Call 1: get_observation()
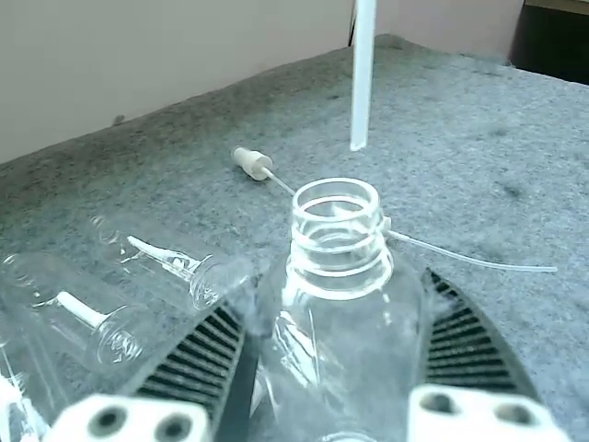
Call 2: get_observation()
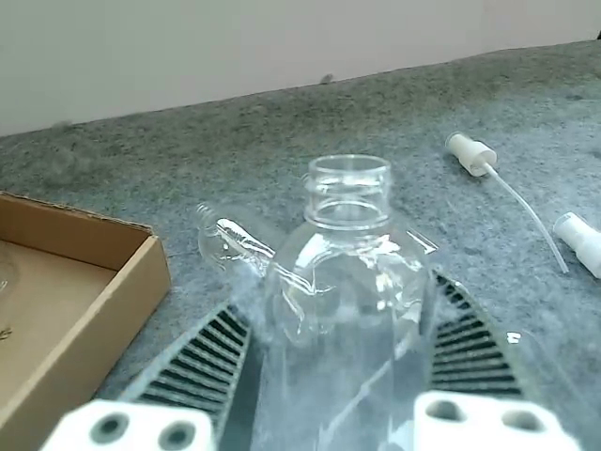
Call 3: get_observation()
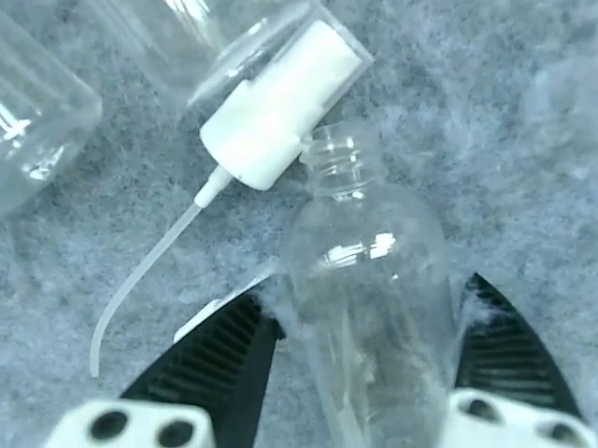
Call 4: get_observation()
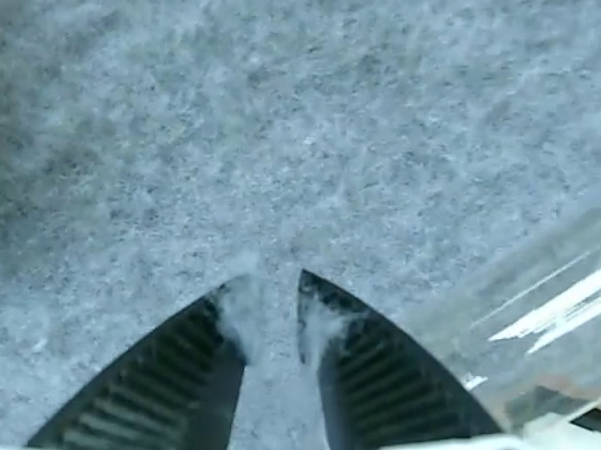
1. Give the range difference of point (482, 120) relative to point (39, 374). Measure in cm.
-4
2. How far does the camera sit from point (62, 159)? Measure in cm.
17
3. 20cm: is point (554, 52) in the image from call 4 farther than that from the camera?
no
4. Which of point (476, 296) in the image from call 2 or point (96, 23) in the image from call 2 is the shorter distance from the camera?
point (476, 296) in the image from call 2
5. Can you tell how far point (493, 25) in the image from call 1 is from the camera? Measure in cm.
106
